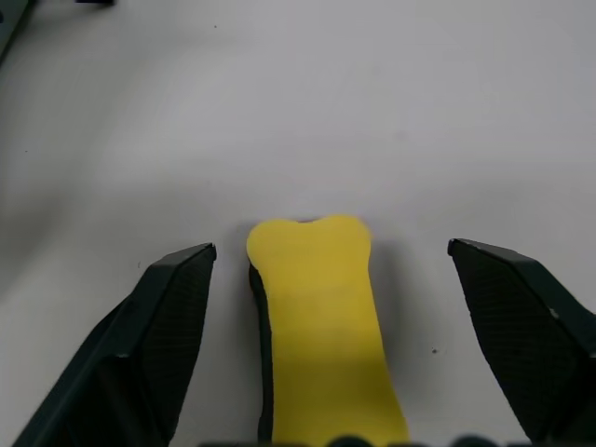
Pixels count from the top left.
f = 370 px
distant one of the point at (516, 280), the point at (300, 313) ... the point at (300, 313)
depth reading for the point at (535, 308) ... 68 mm
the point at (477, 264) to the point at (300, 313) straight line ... 50 mm
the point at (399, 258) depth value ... 133 mm
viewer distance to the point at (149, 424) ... 66 mm
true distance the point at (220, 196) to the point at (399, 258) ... 71 mm
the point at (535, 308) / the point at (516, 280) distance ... 7 mm
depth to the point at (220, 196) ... 142 mm
